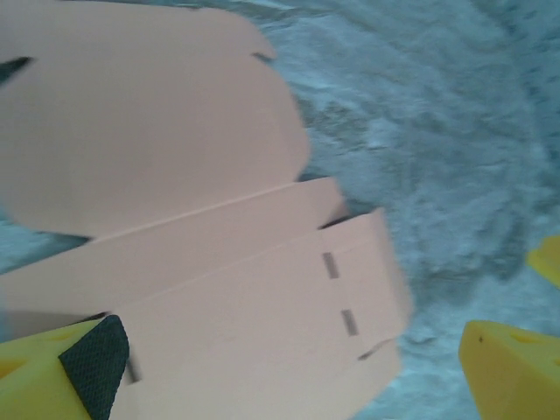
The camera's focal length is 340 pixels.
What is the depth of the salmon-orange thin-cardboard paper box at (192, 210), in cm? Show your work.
Real size ≈ 26.5 cm
Edges: (8, 210), (381, 210)
Size in the image = 381 - 8 = 373 px
Distance = focal length * real size / size in the image = 340 * 26.5 / 373 = 24.2 cm
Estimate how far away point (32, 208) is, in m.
0.182
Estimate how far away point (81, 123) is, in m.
0.203
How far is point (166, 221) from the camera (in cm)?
20.4
